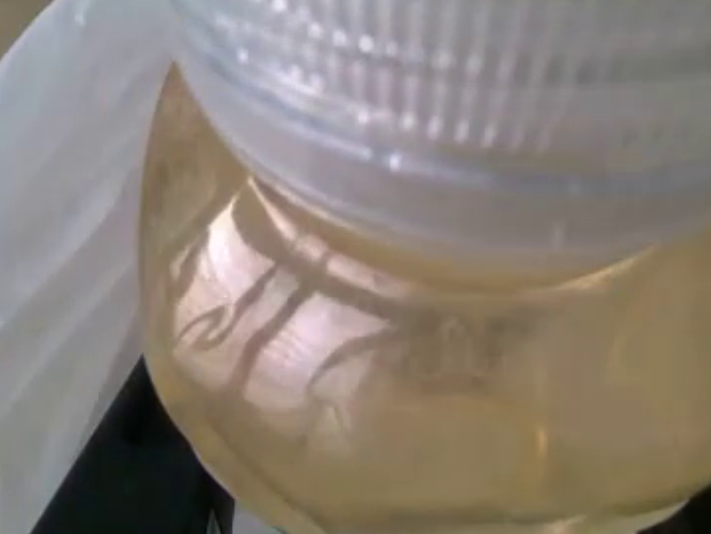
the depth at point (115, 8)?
20.4 centimeters.
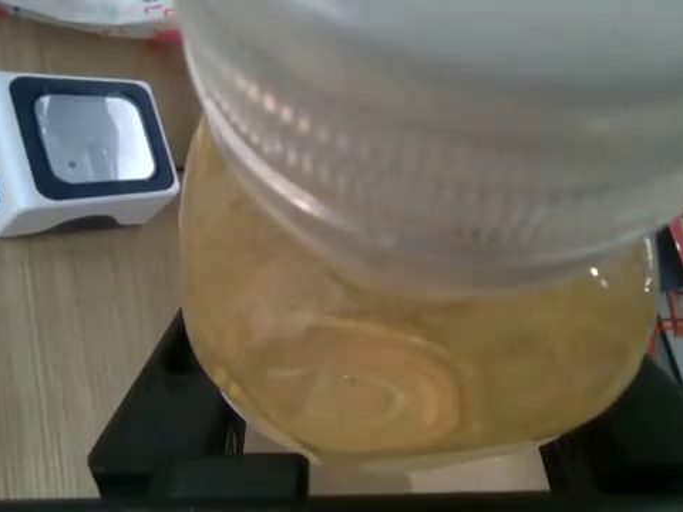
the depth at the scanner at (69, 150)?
29.8 centimeters.
